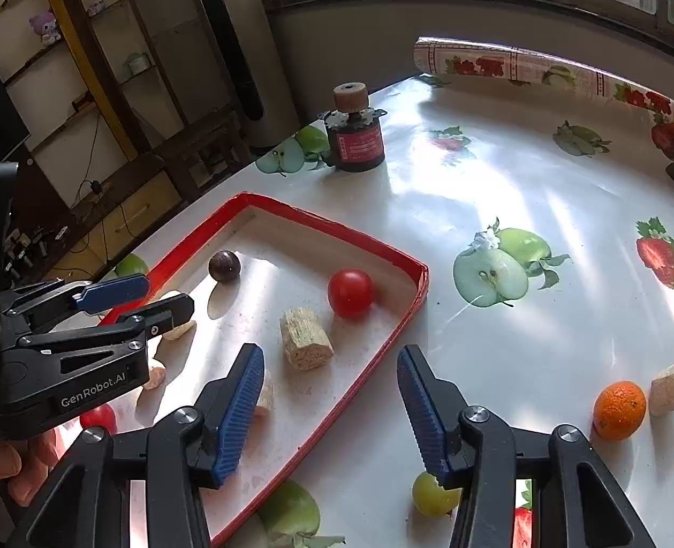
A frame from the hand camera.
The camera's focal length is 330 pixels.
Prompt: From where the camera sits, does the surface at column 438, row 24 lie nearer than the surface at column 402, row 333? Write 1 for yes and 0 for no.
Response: 0

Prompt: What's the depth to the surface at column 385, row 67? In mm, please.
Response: 1370

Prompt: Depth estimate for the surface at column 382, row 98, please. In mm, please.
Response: 451

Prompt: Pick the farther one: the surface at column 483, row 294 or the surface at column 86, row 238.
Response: surface at column 86, row 238

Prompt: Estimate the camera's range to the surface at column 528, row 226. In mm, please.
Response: 250

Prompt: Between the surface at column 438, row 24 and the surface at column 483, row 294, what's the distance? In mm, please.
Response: 1347

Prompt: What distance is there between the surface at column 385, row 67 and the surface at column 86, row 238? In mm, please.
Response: 1727

